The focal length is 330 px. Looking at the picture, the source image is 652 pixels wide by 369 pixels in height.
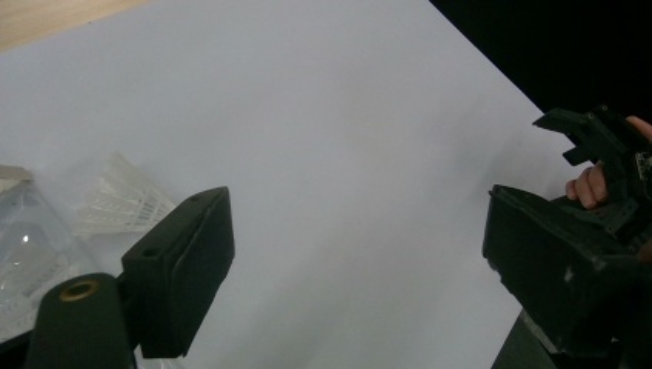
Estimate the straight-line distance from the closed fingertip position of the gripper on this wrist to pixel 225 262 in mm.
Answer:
46

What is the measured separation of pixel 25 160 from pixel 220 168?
14.5 centimetres

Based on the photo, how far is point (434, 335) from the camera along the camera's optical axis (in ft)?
1.019

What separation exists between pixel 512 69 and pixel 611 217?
13.22 inches

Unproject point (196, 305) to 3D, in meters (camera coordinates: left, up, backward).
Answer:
(0.029, -0.027, -0.074)

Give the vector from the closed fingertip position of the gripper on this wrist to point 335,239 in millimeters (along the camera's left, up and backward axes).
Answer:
(1, -44, -201)

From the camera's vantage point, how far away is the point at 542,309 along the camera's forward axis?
7.4 cm

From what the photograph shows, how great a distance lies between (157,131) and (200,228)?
25.8 centimetres

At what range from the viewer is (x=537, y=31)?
22.71 inches

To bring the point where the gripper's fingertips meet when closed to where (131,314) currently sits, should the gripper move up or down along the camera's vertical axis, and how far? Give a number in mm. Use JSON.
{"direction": "down", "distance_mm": 17}

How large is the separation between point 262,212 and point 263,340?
10.5cm

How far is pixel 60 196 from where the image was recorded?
0.840ft

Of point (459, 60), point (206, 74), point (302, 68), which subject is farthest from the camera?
point (459, 60)

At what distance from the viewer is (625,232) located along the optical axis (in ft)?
0.937

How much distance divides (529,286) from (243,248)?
0.791 ft

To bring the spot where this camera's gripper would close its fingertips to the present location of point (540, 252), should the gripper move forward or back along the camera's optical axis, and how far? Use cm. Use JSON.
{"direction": "back", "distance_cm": 3.9}

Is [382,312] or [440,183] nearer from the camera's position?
[382,312]

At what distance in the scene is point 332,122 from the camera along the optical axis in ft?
1.181

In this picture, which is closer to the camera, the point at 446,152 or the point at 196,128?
the point at 196,128

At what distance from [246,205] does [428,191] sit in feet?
0.645

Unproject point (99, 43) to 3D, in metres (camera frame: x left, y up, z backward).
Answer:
(0.211, 0.131, -0.307)

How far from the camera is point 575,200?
0.347 meters

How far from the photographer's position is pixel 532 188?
41.8 centimetres

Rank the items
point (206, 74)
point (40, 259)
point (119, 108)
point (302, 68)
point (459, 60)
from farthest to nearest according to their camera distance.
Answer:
point (459, 60), point (302, 68), point (206, 74), point (119, 108), point (40, 259)

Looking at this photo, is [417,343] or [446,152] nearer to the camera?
[417,343]

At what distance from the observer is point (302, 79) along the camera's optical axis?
1.206 ft

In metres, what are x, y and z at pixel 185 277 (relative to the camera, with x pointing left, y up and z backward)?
(0.029, -0.019, -0.069)
